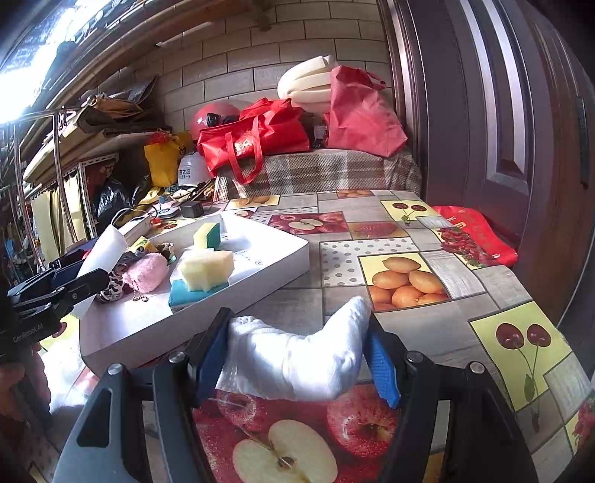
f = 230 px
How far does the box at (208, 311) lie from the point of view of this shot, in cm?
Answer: 21.7
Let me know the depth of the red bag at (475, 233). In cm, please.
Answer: 52.6
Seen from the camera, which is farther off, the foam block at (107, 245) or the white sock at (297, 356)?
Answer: foam block
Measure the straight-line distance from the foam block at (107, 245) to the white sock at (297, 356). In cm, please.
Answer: 18.3
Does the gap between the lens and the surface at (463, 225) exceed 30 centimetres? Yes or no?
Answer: Yes.
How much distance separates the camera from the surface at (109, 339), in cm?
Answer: 19.6
